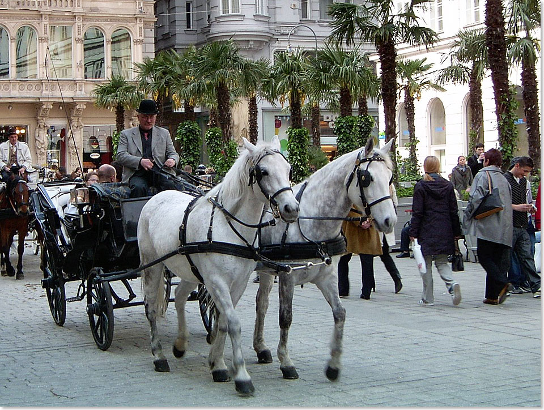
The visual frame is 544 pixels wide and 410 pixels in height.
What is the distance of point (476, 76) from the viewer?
2889 centimetres

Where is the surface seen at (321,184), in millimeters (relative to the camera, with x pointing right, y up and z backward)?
(464, 193, -7500)

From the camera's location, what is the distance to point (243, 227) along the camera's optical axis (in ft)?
21.9

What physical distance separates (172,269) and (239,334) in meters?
1.32

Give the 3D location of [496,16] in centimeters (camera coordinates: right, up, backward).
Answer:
(500, 420, -1788)

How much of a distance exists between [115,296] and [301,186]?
2522 mm

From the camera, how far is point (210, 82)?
2711cm

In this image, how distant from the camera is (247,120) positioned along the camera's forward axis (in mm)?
41656

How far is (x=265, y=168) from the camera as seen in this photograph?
6.36m

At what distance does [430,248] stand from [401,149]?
102 ft

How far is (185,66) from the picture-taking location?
95.8 ft

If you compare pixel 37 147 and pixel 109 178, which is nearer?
pixel 109 178

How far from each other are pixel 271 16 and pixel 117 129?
1143 cm

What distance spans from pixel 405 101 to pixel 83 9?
1672 centimetres

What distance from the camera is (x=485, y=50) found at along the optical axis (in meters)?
24.4

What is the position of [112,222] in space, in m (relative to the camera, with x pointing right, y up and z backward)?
(-1.69, -0.19, -8.49)

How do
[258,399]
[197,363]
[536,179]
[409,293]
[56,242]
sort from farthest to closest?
[536,179]
[409,293]
[56,242]
[197,363]
[258,399]

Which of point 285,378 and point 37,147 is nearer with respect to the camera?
point 285,378

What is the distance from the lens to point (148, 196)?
8742 millimetres

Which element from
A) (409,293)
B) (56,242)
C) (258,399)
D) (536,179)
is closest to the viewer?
(258,399)

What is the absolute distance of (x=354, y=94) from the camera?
24.5 meters

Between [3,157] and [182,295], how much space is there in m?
9.36
